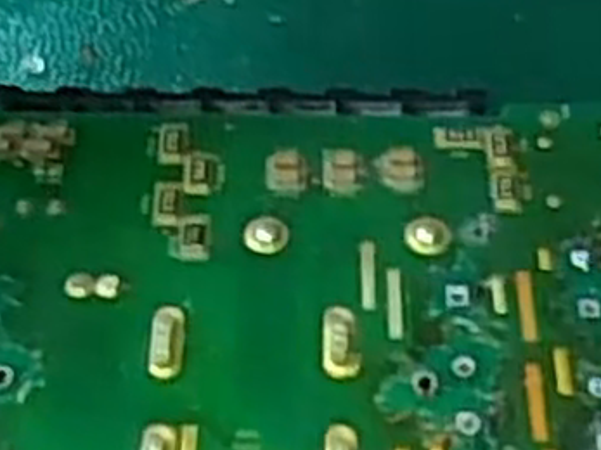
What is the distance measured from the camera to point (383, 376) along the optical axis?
0.148 m

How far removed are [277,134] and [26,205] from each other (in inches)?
1.31

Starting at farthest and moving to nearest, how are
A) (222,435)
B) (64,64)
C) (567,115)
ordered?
(64,64), (567,115), (222,435)

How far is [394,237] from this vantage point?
161mm

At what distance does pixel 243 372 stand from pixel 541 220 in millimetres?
43

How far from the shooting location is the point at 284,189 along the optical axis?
165 millimetres

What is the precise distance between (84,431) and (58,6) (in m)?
0.106

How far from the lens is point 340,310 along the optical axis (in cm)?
15.3

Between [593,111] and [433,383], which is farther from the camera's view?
[593,111]

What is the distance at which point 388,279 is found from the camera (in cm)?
15.7

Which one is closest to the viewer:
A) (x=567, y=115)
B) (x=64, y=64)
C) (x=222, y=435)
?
(x=222, y=435)

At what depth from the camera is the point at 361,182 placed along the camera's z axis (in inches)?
6.51

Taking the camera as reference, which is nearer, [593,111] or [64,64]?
[593,111]

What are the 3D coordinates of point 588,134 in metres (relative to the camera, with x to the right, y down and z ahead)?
(0.038, -0.012, 0.171)

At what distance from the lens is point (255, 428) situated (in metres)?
0.144

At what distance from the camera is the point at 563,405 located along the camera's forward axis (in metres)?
0.146

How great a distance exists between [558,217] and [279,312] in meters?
0.038

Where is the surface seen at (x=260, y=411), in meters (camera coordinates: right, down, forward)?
(-0.004, 0.021, 0.146)

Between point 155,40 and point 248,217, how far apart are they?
0.071 metres

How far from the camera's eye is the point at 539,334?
0.498 ft

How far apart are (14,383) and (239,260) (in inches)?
1.19

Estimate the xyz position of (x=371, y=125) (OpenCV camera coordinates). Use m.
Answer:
(0.009, -0.013, 0.172)
